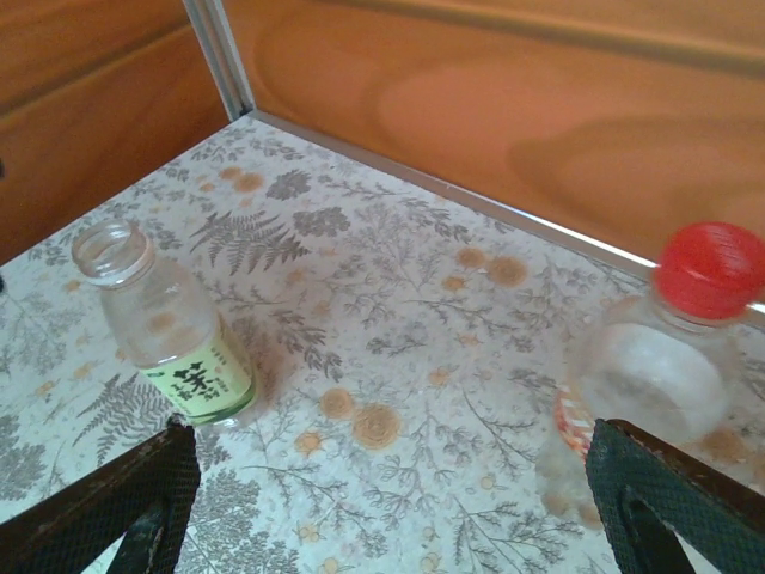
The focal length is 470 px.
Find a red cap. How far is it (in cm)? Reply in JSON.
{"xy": [711, 269], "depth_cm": 14.4}
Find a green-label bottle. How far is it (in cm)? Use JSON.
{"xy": [167, 329], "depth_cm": 28.7}
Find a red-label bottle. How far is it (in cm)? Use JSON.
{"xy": [652, 383], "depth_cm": 17.7}
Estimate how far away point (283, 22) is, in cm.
60.9
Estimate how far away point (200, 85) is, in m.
0.736
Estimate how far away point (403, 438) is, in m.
0.368
